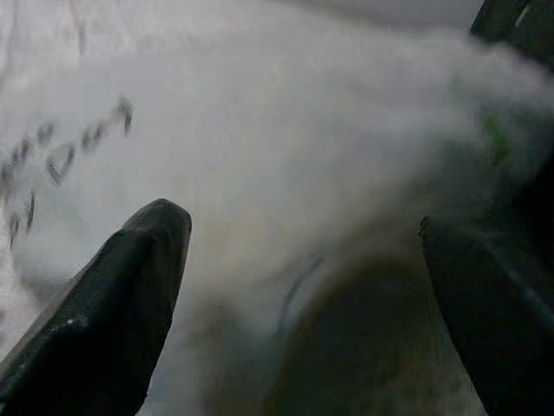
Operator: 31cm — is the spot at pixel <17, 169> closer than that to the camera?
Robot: Yes.
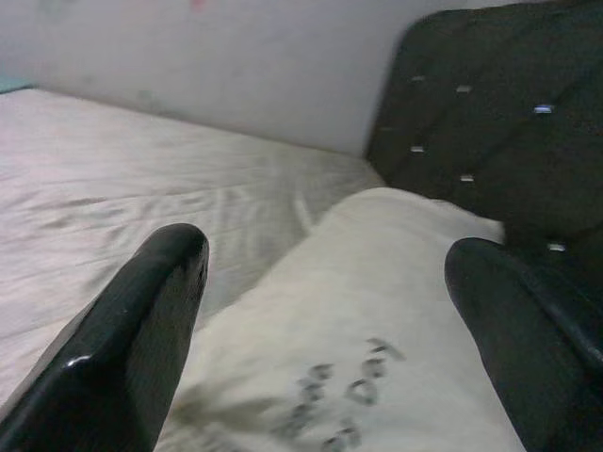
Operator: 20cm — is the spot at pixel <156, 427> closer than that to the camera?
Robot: Yes.
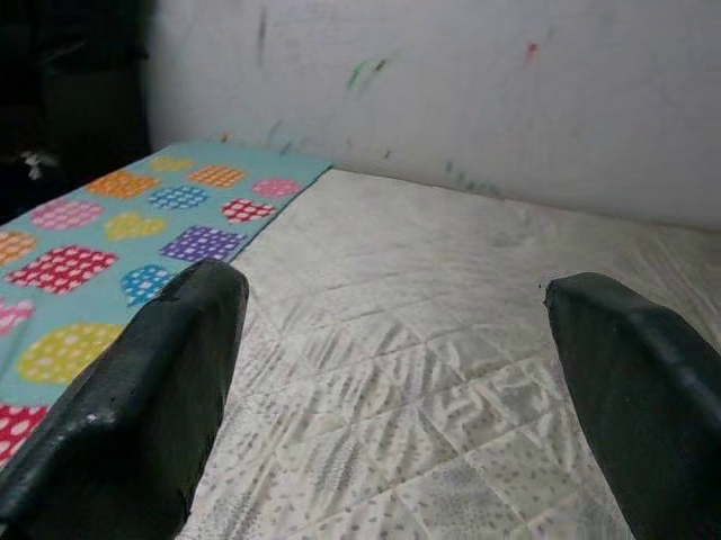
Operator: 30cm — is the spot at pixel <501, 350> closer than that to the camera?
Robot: No.
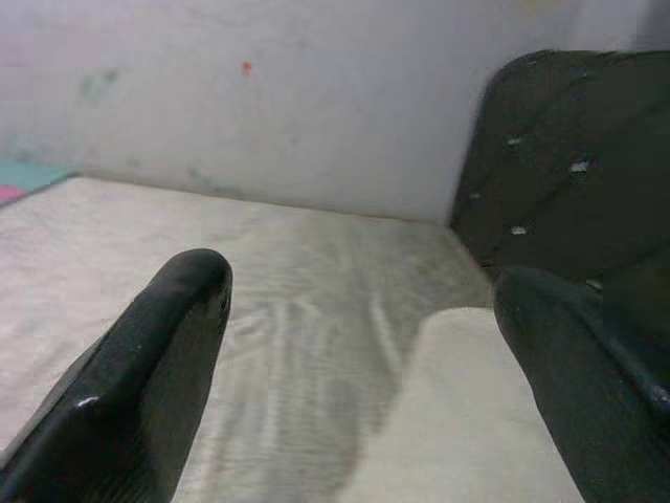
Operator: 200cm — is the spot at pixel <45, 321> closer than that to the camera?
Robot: Yes.
